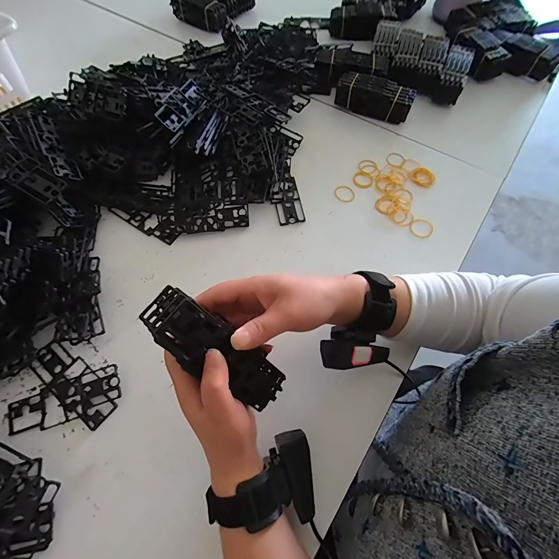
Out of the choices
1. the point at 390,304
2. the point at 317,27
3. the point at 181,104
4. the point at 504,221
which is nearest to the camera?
the point at 390,304

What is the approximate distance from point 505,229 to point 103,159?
5.221ft

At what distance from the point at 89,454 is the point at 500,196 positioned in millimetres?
1792

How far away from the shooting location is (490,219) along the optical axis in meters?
1.416

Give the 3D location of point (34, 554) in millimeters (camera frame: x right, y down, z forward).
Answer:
(-226, 254, 286)

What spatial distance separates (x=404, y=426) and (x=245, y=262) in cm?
27.4

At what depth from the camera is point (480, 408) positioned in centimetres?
23.7

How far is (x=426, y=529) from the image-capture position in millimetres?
221

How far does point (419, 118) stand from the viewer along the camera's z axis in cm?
58.1

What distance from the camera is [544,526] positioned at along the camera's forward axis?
0.163 metres

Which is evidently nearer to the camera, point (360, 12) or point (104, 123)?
point (104, 123)

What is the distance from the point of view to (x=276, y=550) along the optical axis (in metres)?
0.243

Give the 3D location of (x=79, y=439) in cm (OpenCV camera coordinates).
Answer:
(-21.5, 17.1, 33.1)

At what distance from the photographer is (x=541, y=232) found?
4.457ft

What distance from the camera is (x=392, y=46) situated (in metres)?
0.575

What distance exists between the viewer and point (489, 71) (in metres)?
0.589

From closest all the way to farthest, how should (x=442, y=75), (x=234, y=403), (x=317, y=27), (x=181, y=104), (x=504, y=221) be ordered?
(x=234, y=403), (x=181, y=104), (x=442, y=75), (x=317, y=27), (x=504, y=221)

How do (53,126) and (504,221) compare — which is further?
(504,221)

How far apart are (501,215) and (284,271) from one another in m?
1.457

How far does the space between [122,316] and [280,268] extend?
0.213m

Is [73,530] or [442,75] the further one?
[442,75]

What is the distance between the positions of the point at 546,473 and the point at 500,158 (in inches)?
24.94

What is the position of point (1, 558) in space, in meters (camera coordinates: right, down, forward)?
(-0.251, 0.252, 0.278)
